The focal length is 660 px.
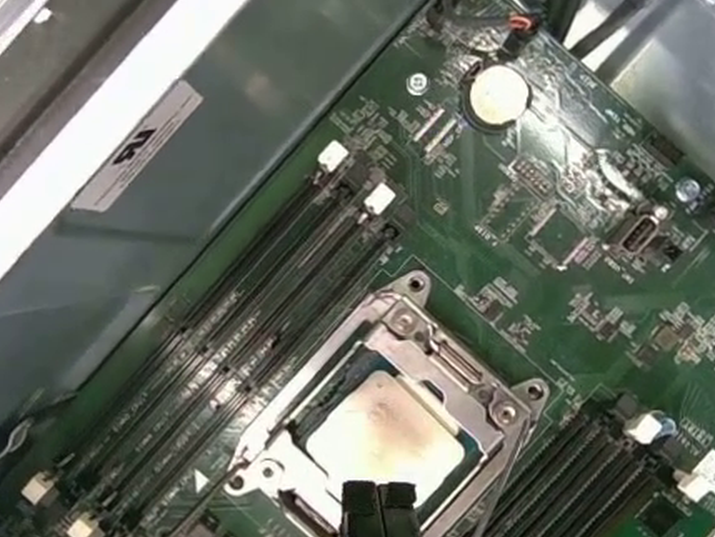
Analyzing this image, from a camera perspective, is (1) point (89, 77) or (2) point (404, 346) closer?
(1) point (89, 77)

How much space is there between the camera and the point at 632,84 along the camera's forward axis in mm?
245

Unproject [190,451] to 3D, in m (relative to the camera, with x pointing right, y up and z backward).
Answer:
(-0.058, -0.064, -0.231)

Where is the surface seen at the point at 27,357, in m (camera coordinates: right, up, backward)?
(-0.083, -0.022, -0.164)

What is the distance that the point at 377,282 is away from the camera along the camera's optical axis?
23.1cm

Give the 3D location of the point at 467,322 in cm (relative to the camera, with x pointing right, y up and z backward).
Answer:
(3.8, -1.9, -23.2)

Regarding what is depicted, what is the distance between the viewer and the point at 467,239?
23.2 cm

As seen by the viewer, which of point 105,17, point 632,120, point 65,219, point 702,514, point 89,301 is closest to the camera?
point 105,17

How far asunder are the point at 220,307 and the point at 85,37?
15.6 cm

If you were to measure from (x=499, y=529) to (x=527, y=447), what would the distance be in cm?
3.0

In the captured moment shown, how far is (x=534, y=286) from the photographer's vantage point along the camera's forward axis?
0.23 meters

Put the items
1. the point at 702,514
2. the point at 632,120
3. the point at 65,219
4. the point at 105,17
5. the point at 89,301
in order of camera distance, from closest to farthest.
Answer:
the point at 105,17
the point at 65,219
the point at 89,301
the point at 702,514
the point at 632,120

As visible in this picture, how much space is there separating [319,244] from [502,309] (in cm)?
6.8

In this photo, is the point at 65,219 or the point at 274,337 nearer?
the point at 65,219

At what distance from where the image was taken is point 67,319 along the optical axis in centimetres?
16.7

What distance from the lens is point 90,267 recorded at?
149 mm

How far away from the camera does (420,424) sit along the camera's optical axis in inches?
8.83

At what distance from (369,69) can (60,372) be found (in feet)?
0.47

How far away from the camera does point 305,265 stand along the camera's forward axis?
0.23m

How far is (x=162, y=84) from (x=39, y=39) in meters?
0.02

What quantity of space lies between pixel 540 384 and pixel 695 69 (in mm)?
130

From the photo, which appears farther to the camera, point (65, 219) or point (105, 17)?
point (65, 219)

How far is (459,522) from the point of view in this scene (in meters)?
0.23
